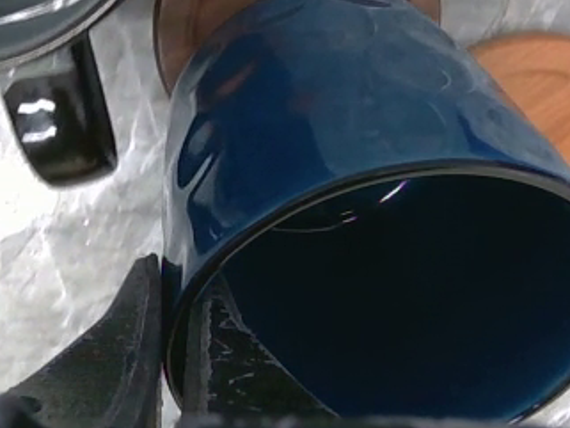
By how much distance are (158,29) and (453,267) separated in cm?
10.9

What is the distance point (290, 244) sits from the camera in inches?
8.44

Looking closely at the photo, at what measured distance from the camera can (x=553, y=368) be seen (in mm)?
155

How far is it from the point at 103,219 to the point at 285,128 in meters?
0.126

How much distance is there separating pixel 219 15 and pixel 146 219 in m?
0.074

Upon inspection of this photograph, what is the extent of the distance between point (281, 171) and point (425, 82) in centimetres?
3.5

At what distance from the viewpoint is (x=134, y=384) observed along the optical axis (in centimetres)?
8.2

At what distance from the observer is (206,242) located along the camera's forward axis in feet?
0.388

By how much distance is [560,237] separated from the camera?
0.154 meters

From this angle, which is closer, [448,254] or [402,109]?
[402,109]

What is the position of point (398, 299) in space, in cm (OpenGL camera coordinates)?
(3.0, -2.3, -19.1)

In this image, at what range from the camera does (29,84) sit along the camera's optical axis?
0.130 metres

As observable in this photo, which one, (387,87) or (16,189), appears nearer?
(387,87)

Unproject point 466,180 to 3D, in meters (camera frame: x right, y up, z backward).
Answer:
(0.048, 0.009, -0.190)

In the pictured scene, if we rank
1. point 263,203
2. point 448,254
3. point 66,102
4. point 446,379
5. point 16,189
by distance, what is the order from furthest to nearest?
point 16,189
point 448,254
point 446,379
point 66,102
point 263,203

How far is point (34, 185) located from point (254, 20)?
0.102 m

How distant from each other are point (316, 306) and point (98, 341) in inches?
4.07

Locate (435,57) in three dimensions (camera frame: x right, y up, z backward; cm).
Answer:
(3.0, 3.2, -14.4)

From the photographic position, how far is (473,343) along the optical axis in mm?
171

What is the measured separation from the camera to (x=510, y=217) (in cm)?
17.2

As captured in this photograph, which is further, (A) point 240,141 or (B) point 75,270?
(B) point 75,270

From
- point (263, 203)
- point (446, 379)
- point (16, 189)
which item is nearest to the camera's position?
point (263, 203)

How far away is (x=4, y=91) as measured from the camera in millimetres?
130
